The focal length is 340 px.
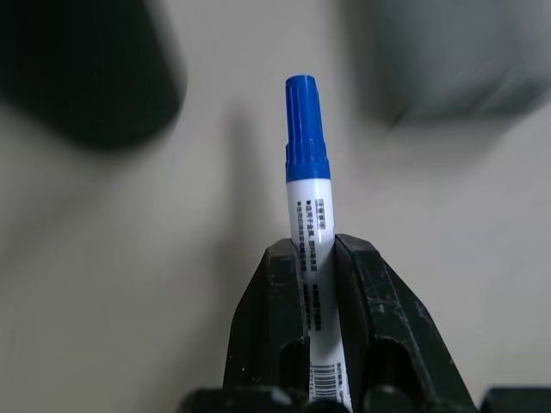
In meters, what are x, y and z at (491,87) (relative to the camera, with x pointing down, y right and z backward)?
(-0.044, 0.079, -0.122)

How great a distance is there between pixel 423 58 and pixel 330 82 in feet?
0.11

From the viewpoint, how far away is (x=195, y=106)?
0.13m

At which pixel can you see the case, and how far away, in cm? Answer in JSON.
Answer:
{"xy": [456, 64], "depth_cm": 12.0}

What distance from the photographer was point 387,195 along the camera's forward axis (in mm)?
127

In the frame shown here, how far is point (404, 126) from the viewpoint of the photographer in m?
0.13

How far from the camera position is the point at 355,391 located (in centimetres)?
6.9

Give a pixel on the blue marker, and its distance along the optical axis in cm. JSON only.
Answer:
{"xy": [309, 207], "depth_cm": 9.3}

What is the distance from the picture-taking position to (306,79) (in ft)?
0.33

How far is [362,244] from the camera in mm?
87

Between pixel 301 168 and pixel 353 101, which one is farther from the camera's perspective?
pixel 353 101

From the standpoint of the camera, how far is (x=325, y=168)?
9.6 centimetres

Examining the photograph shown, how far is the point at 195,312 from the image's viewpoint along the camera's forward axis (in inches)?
4.69

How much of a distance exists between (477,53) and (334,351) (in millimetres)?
114

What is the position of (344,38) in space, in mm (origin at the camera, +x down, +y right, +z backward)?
(-66, 27, -132)

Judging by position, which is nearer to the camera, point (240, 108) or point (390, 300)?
point (390, 300)

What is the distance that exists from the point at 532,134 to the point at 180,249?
143mm

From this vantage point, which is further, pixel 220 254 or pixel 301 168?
pixel 220 254

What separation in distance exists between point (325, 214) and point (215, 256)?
4.9 centimetres
